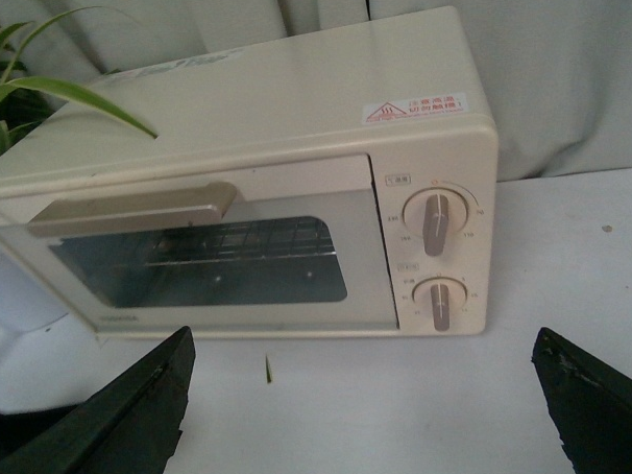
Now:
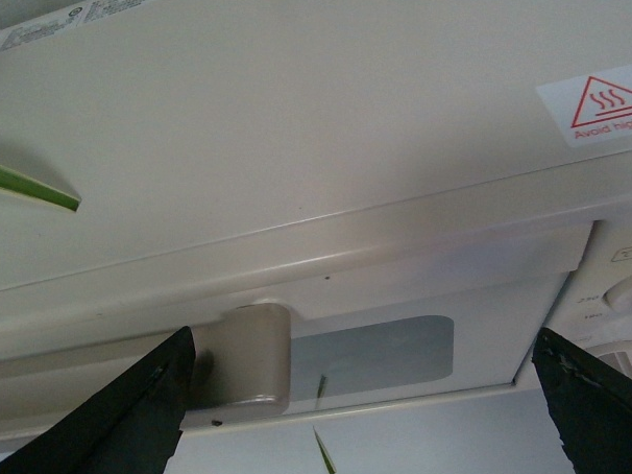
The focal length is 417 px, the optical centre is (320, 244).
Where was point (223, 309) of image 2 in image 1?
[207, 181]
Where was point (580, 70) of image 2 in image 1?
[385, 100]
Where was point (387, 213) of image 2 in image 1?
[281, 143]
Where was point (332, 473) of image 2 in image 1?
[269, 381]
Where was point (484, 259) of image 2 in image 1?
[321, 170]
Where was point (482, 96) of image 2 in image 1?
[342, 107]
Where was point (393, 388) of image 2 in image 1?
[314, 306]
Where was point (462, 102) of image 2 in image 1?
[333, 109]
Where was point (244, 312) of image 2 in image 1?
[215, 184]
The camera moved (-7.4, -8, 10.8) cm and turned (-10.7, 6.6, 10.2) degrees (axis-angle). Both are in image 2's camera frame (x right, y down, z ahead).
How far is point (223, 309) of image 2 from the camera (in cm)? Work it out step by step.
Match in image 1: (207, 181)
Lens distortion: small
With the camera's turn undone = (207, 181) rotated by (10.7, -6.6, -10.2) degrees = (130, 122)
Disparity in y = 122 - 309 = -187 px
Pixels from centre = 122 - 244 = -122 px
Depth = (focal length * move down - pixels from centre * move ahead) / disparity = (417 * (-8) - (-122) * 10.8) / (-187) = (-3336 - (-1317.6)) / (-187) = -2018.4 / (-187) = 10.8 cm
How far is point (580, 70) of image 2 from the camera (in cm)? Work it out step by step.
Match in image 1: (385, 100)
Lens distortion: small
With the camera's turn undone = (385, 100) rotated by (10.7, -6.6, -10.2) degrees = (304, 2)
Disparity in x = 304 - 580 = -276 px
Pixels from centre = 304 - 320 = -16 px
Depth = (focal length * move right - pixels from centre * move ahead) / disparity = (417 * (-7.4) - (-16) * 10.8) / (-276) = (-3085.8 - (-172.8)) / (-276) = -2913 / (-276) = 10.6 cm
